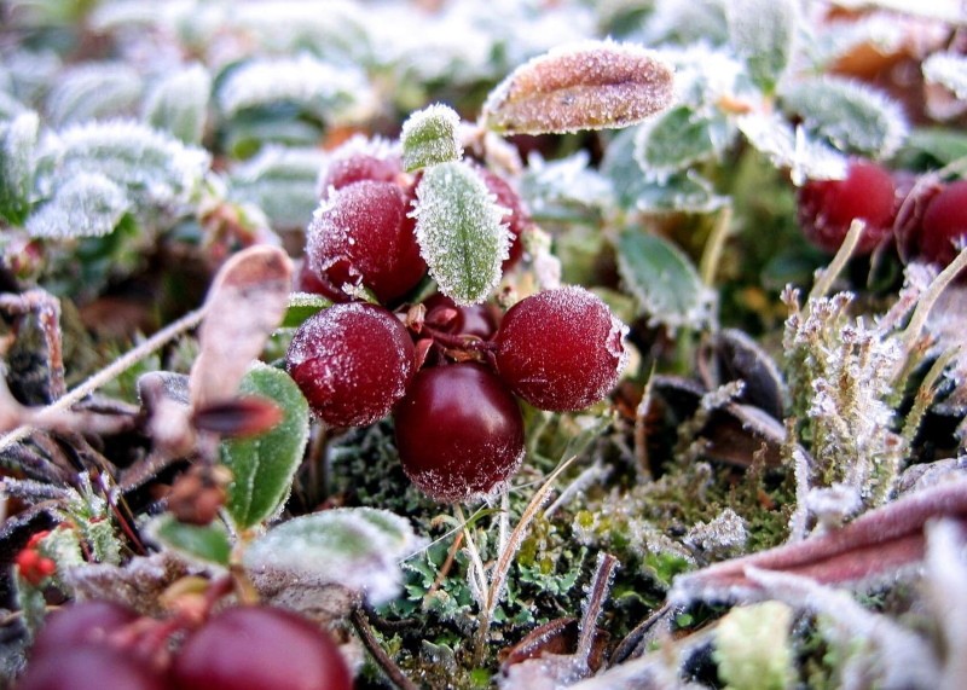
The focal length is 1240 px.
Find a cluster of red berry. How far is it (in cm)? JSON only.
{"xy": [435, 338], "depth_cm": 7.8}
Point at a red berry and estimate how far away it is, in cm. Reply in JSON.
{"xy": [458, 432], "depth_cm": 7.4}
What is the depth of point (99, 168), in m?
0.09
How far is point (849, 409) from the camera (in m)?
0.08
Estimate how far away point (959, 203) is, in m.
0.09
